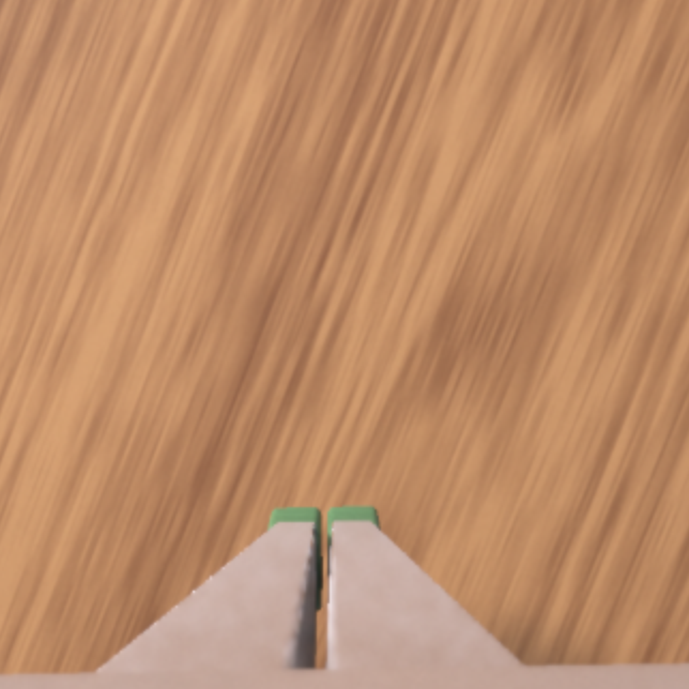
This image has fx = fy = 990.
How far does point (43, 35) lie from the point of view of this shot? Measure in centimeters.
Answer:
Close to 18.1 centimeters.
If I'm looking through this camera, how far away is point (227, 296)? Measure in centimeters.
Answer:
The camera is 18.6 centimeters from point (227, 296).
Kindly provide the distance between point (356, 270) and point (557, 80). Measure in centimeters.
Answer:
5.1 centimeters or so.
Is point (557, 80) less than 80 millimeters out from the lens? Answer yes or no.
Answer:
No
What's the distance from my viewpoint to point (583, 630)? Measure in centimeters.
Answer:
It's 19.2 centimeters away.
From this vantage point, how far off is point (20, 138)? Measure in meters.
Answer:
Roughly 0.184 meters.
